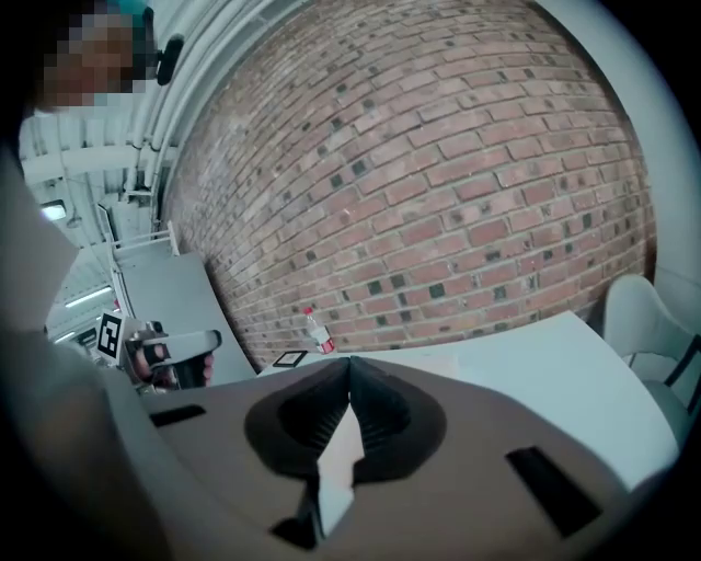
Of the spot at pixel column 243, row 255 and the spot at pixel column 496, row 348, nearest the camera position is the spot at pixel column 496, row 348.
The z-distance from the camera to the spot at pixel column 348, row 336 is 625 mm.
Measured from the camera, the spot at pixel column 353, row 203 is 469 mm away.
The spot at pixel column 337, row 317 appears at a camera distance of 617 mm.
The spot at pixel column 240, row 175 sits 613 mm from the camera.
